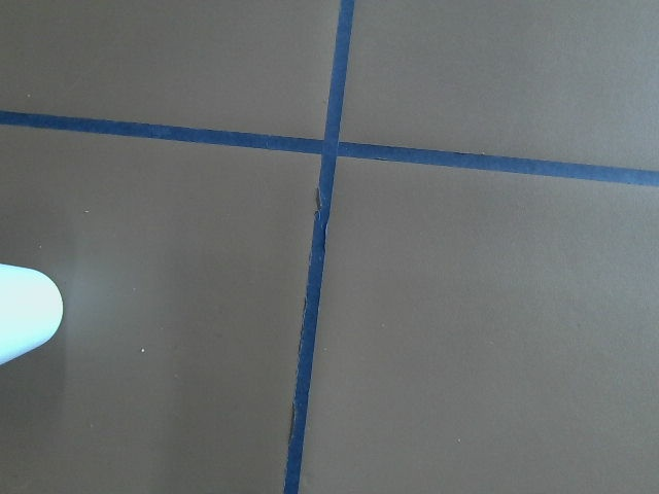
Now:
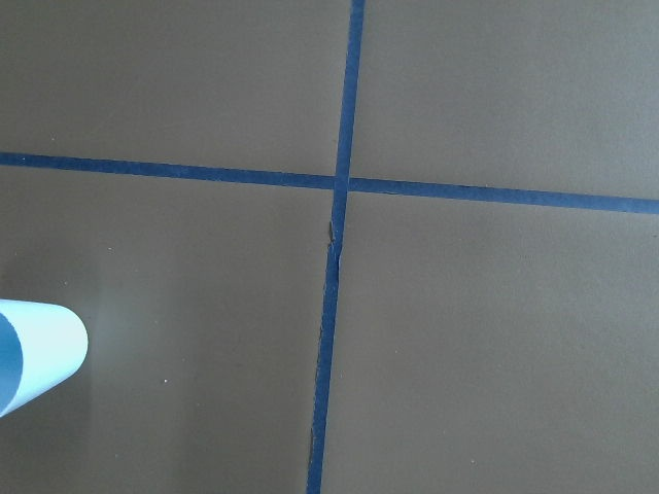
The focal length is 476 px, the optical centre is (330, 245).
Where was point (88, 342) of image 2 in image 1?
[63, 308]
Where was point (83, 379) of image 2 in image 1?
[58, 346]
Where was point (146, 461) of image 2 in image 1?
[122, 432]
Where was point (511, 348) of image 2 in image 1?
[503, 324]
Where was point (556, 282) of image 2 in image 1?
[553, 256]
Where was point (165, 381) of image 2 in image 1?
[142, 350]
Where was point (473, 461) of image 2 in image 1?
[459, 440]
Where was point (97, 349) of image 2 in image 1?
[72, 316]
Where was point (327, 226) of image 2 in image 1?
[315, 193]
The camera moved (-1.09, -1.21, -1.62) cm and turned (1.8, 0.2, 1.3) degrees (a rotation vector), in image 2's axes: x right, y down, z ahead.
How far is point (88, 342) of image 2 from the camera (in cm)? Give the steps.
Same point in image 1: (63, 308)
Lens distortion: small
Corrected for the turn = (63, 308) rotated by (-1.8, -0.2, -1.3) degrees = (61, 330)
Parallax in x = 61 - 88 = -27 px
Pixels from centre = 61 - 330 = -269 px
Depth = (focal length · move right - pixels from centre · move ahead) / parallax = (476 · (-1.09) - (-269) · (-1.62)) / (-27) = (-518.84 - 435.78) / (-27) = -954.62 / (-27) = 35.4 cm
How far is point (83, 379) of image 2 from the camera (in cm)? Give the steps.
Same point in image 1: (58, 346)
Lens distortion: small
Corrected for the turn = (58, 346) rotated by (-1.8, -0.2, -1.3) degrees = (56, 368)
Parallax in x = 56 - 83 = -27 px
Pixels from centre = 56 - 330 = -274 px
Depth = (focal length · move right - pixels from centre · move ahead) / parallax = (476 · (-1.09) - (-274) · (-1.62)) / (-27) = (-518.84 - 443.88) / (-27) = -962.72 / (-27) = 35.7 cm
